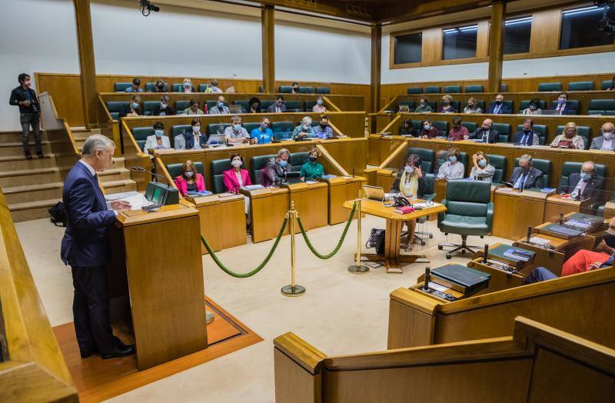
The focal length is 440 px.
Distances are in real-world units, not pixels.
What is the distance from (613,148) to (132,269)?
6.56 meters

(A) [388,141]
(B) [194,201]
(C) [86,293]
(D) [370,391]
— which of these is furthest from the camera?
(A) [388,141]

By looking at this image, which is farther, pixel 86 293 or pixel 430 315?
pixel 86 293

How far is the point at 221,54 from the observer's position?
1220 centimetres

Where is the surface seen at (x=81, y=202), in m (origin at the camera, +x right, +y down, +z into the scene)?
(-1.41, 0.01, 2.76)

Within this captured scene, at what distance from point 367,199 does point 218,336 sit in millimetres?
2584

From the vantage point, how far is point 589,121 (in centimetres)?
681

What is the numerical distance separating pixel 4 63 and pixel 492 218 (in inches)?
380

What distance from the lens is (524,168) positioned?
6.07m

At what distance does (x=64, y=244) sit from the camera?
2.85 meters

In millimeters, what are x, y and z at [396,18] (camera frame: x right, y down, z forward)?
(2376, -4887, 11828)

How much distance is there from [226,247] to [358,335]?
2672 mm

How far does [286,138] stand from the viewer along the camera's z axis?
7902 millimetres

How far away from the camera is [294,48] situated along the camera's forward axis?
13.7 meters

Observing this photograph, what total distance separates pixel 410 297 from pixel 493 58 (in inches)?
374

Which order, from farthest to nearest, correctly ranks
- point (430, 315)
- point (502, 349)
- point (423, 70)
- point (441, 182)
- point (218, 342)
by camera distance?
1. point (423, 70)
2. point (441, 182)
3. point (218, 342)
4. point (430, 315)
5. point (502, 349)

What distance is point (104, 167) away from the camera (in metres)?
2.86

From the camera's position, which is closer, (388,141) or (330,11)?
(388,141)

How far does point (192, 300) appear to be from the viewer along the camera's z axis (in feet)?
10.5

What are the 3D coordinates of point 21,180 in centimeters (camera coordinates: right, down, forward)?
(-448, -33, 694)

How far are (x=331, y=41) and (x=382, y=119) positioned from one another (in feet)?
17.0

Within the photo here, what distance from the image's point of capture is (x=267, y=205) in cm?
605
